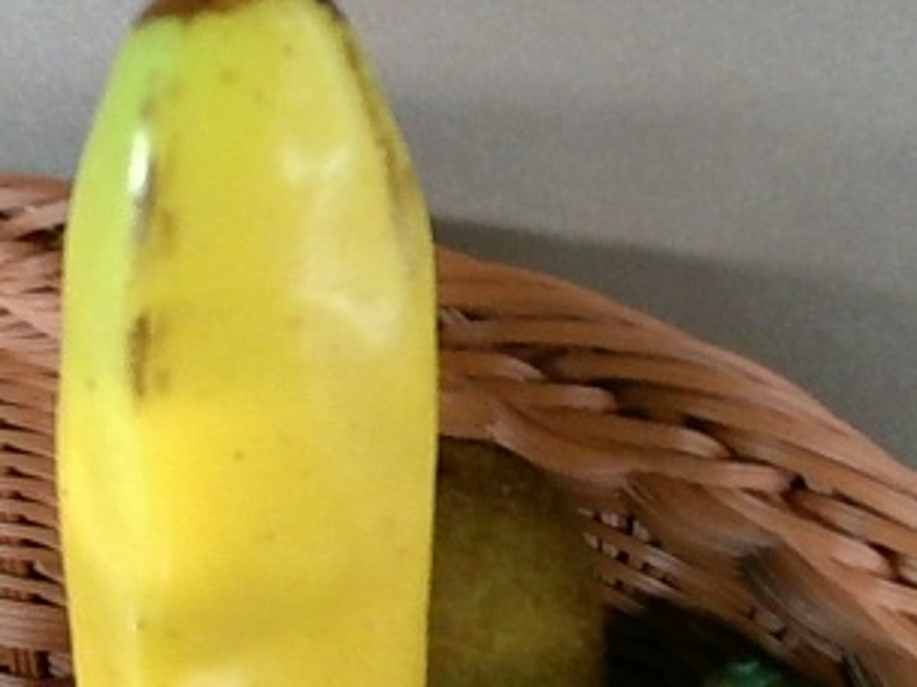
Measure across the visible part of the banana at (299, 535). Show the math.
Actual size ≈ 3.7 cm
Edge pixels: (62, 535), (431, 535)
Apparent size = 431 - 62 = 369 px
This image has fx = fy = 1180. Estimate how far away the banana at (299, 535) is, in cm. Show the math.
Distance from the camera = focal length × actual size / apparent size = 1180 × 3.7 / 369 = 11.8 cm
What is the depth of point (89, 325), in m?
0.11
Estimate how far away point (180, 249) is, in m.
0.10
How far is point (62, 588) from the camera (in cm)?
25.5
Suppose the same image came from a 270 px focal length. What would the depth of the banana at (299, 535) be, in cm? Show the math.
Distance from the camera = focal length × actual size / apparent size = 270 × 3.7 / 369 = 2.7 cm
